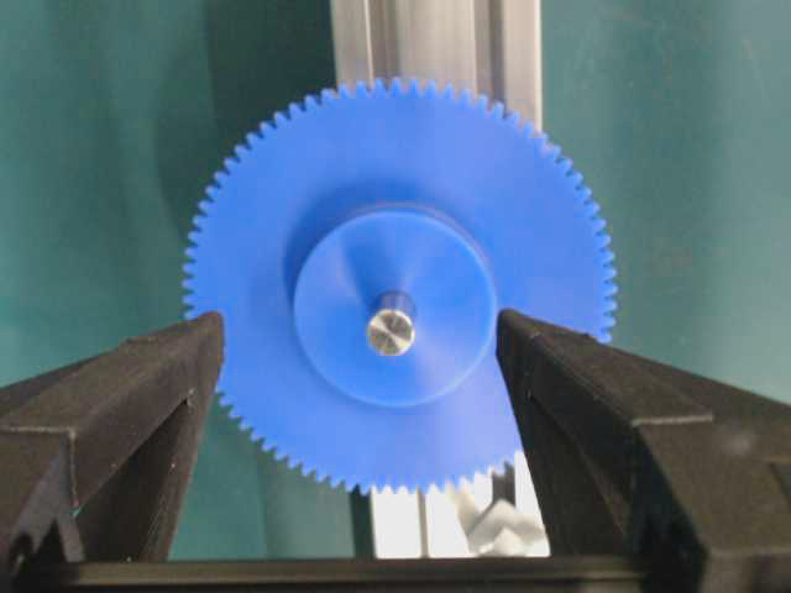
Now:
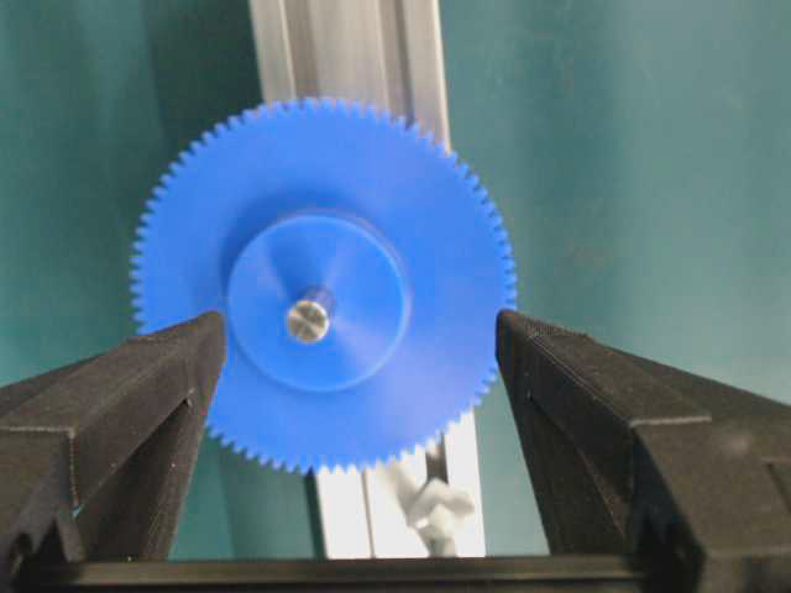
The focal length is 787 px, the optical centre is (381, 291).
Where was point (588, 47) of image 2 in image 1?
[692, 31]
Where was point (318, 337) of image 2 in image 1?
[401, 350]
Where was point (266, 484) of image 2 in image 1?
[306, 495]
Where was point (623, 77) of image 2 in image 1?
[728, 65]
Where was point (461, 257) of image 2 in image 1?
[557, 263]
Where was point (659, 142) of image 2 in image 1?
[763, 139]
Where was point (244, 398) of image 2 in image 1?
[303, 410]
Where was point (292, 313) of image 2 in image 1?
[373, 322]
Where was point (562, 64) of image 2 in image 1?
[662, 49]
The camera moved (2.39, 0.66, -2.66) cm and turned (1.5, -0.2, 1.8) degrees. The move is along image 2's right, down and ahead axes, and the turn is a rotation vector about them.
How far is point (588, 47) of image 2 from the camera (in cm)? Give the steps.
Match in image 1: (692, 31)
Lens distortion: small
Without the rotation = (692, 31) rotated by (-1.5, 0.2, -1.8) degrees = (685, 44)
Parallax in x = 685 - 588 = 97 px
Pixels from centre = 685 - 381 = 304 px
Depth = (focal length · move right - pixels from centre · move ahead) / parallax = (787 · 2.39 - 304 · (-2.66)) / 97 = (1880.93 - (-808.64)) / 97 = 2689.57 / 97 = 27.7 cm
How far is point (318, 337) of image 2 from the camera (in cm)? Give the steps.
Match in image 1: (401, 350)
Lens distortion: small
Without the rotation = (401, 350) rotated by (-1.5, 0.2, -1.8) degrees = (406, 370)
Parallax in x = 406 - 318 = 88 px
Pixels from centre = 406 - 381 = 25 px
Depth = (focal length · move right - pixels from centre · move ahead) / parallax = (787 · 2.39 - 25 · (-2.66)) / 88 = (1880.93 - (-66.5)) / 88 = 1947.43 / 88 = 22.1 cm
